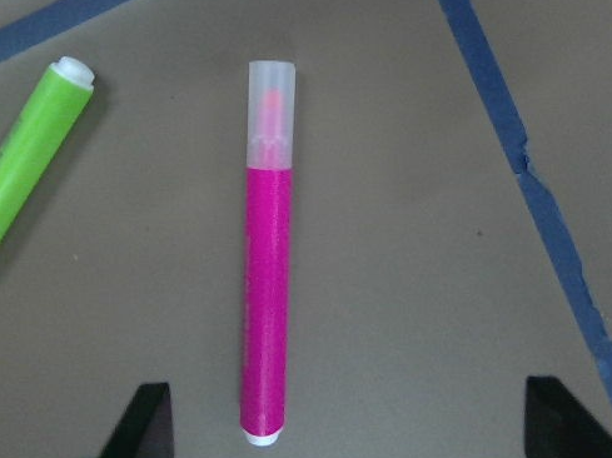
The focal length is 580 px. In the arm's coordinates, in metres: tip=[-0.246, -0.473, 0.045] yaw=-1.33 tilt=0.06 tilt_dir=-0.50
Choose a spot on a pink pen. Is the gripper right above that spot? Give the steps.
Pink pen: pixel (272, 78)
Where the gripper would land: (329, 334)
Gap right in the picture ≈ -0.019 m
Gap up in the picture ≈ 0.091 m
Picture right, in the arm's axes = (cos(yaw), sin(yaw)) = (cos(-1.33), sin(-1.33)) = (0.238, -0.971)
Picture up, in the arm's axes = (-sin(yaw), cos(yaw)) = (0.971, 0.238)
Move = gap right × picture right + gap up × picture up = -0.019 × (0.238, -0.971) + 0.091 × (0.971, 0.238) = (0.084, 0.040) m
New position = tip + move = (-0.246, -0.473) + (0.084, 0.040) = (-0.162, -0.433) m
Length of the move = √(0.084² + 0.040²) = 0.093 m
Lined up (within 0.02 m)? 0.093 ≥ 0.02, so no
